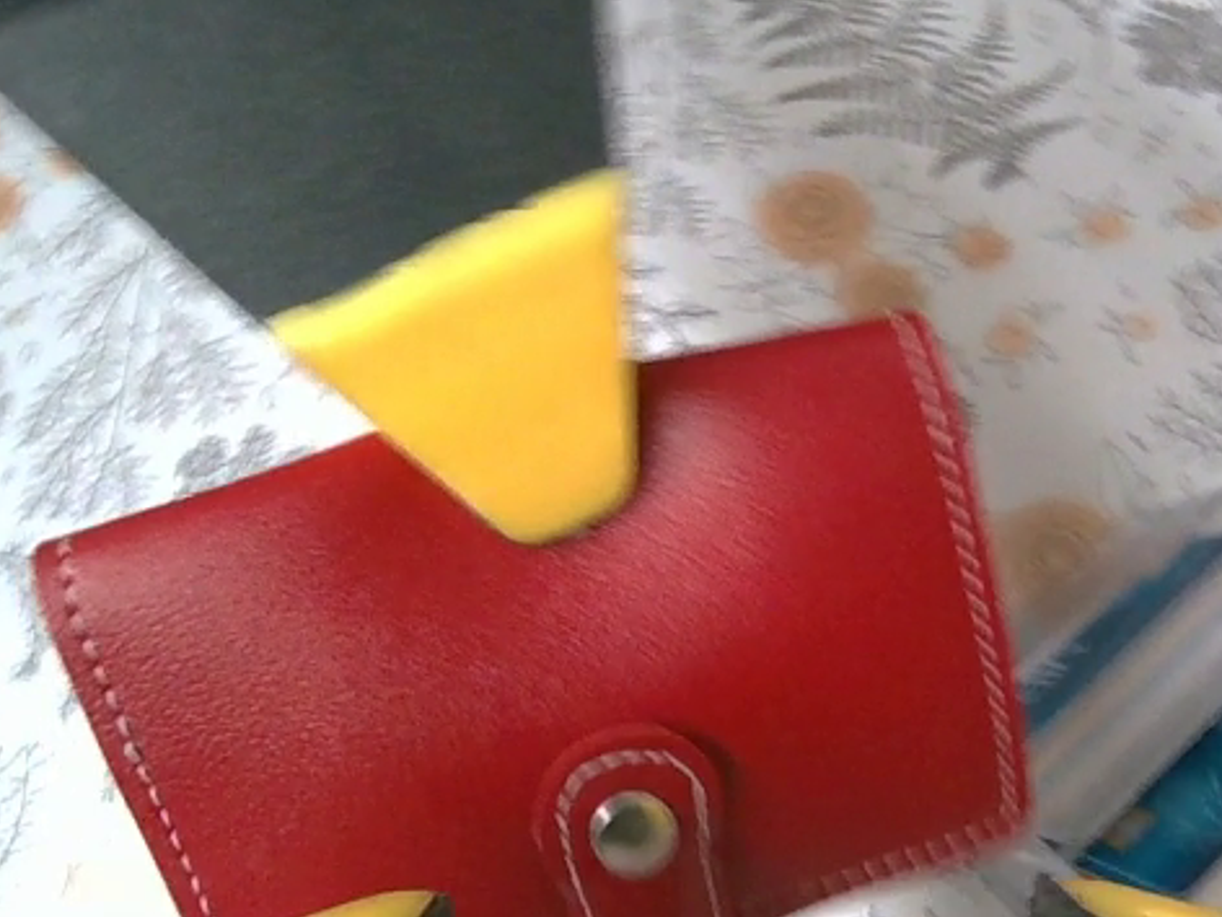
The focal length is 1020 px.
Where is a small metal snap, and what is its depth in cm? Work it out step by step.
Pixel: (635, 827)
Edge pixels: (634, 793), (634, 879)
Size in pixels = 879 - 793 = 86 px
Physical size ≈ 1.0 cm
Distance from the camera = focal length * physical size / size in pixels = 1020 * 1.0 / 86 = 11.9 cm
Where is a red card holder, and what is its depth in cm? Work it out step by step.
Pixel: (664, 729)
Edge pixels: (145, 833), (996, 611)
Size in pixels = sqrt((996 - 145)^2 + (833 - 611)^2) = 879 px
Physical size ≈ 10.3 cm
Distance from the camera = focal length * physical size / size in pixels = 1020 * 10.3 / 879 = 12.0 cm
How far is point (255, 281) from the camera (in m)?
0.09
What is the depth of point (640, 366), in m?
0.12
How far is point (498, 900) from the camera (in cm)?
12.0
